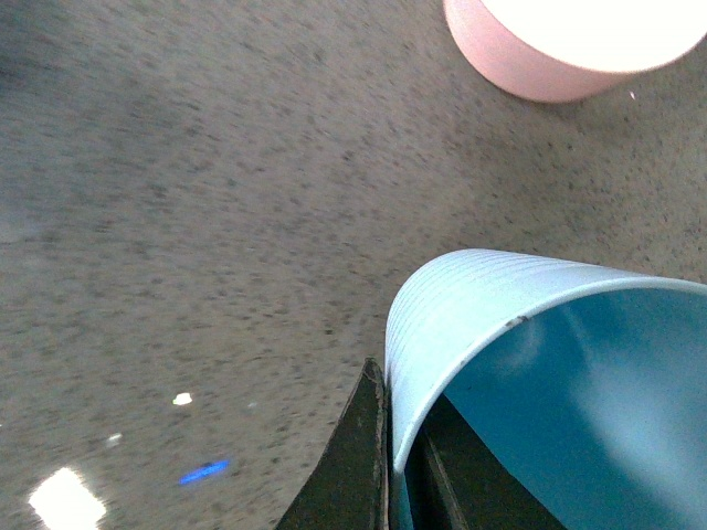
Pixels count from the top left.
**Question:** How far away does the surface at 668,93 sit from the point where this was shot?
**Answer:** Somewhere near 23.6 centimeters.

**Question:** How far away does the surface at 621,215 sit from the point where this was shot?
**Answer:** Somewhere near 21.8 centimeters.

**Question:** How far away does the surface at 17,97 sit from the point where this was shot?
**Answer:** Somewhere near 18.4 centimeters.

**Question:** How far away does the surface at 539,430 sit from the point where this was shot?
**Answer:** Somewhere near 13.9 centimeters.

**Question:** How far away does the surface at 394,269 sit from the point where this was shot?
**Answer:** Somewhere near 19.6 centimeters.

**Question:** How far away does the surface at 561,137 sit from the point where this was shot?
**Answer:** Somewhere near 22.1 centimeters.

